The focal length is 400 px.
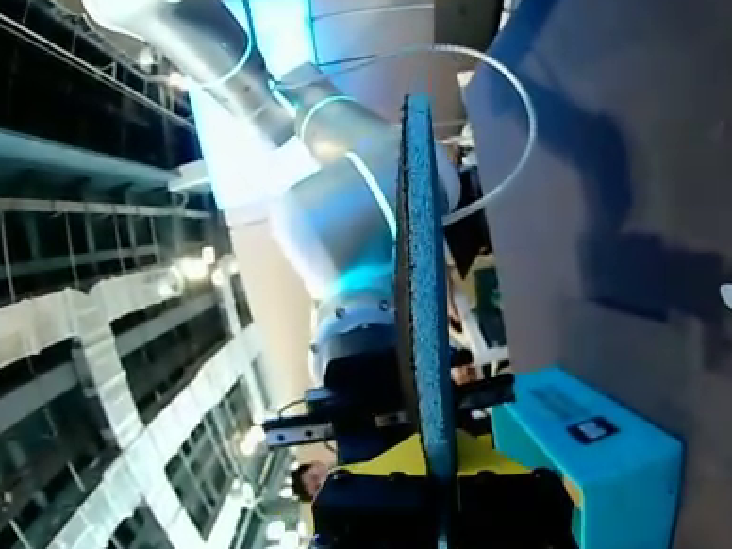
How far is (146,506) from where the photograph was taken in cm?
361.9

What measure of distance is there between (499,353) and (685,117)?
1.47m

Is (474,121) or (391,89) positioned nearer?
(474,121)

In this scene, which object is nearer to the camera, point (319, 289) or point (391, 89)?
point (319, 289)

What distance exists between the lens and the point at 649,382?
0.38m

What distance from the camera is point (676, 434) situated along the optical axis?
0.33 m

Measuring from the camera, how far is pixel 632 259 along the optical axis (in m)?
0.39

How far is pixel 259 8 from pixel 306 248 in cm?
174.2

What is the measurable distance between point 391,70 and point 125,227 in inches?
172.62

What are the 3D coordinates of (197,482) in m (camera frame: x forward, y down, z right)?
(4.812, 2.883, -2.556)

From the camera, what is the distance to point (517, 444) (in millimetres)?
673

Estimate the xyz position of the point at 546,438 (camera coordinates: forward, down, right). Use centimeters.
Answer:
(43.4, 20.9, 21.9)

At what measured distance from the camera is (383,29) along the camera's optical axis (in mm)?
1801

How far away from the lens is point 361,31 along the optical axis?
1.79m

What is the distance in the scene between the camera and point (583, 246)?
503mm

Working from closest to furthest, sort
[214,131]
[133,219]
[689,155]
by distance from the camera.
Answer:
[689,155]
[214,131]
[133,219]

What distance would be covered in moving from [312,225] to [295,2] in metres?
1.72

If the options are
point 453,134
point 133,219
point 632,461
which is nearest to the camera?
point 632,461

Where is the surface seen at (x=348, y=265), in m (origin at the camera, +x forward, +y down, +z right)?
(0.355, -0.008, -0.016)

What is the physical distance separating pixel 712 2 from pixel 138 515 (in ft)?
17.82

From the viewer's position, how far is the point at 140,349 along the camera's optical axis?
4.56 metres

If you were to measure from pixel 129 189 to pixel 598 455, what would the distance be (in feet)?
19.25

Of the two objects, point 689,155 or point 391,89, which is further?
point 391,89
